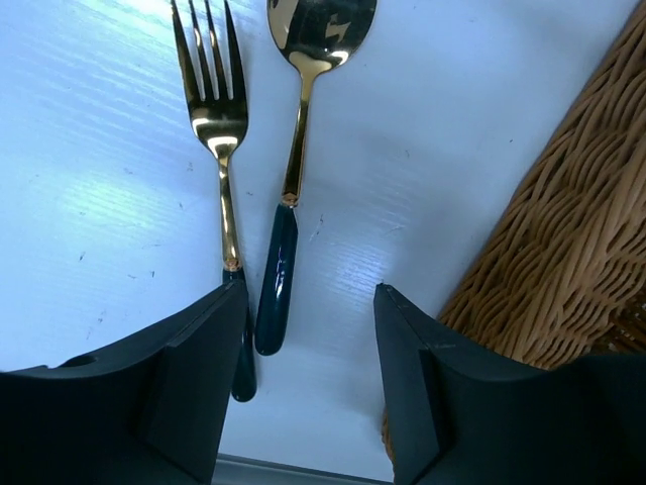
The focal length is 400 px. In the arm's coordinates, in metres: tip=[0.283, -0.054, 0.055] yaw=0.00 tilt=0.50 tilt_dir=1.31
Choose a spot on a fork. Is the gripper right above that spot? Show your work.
Fork: at (218, 115)
Where the gripper would land: (298, 247)
Gap right in the picture ≈ -0.032 m
Gap up in the picture ≈ 0.060 m
Picture right, in the arm's axes = (cos(yaw), sin(yaw)) = (cos(0.00), sin(0.00)) = (1.000, 0.000)
Picture up, in the arm's axes = (-sin(yaw), cos(yaw)) = (0.000, 1.000)
Move = gap right × picture right + gap up × picture up = -0.032 × (1.000, 0.000) + 0.060 × (0.000, 1.000) = (-0.032, 0.060) m
Goal = tip + move = (0.283, -0.054) + (-0.032, 0.060) = (0.251, 0.006) m
Distance to move = √((-0.032)² + 0.060²) = 0.068 m
Lined up (within 0.02 m)? 0.068 ≥ 0.02, so no
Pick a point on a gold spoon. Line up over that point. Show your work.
Gold spoon: at (317, 34)
Where the gripper would land: (298, 247)
Gap right in the picture ≈ 0.008 m
Gap up in the picture ≈ 0.089 m
Picture right, in the arm's axes = (cos(yaw), sin(yaw)) = (cos(0.00), sin(0.00)) = (1.000, 0.000)
Picture up, in the arm's axes = (-sin(yaw), cos(yaw)) = (0.000, 1.000)
Move = gap right × picture right + gap up × picture up = 0.008 × (1.000, 0.000) + 0.089 × (0.000, 1.000) = (0.008, 0.089) m
Goal = tip + move = (0.283, -0.054) + (0.008, 0.089) = (0.291, 0.035) m
Distance to move = √(0.008² + 0.089²) = 0.089 m
Lined up to begin with (within 0.02 m)? 0.089 ≥ 0.02, so no
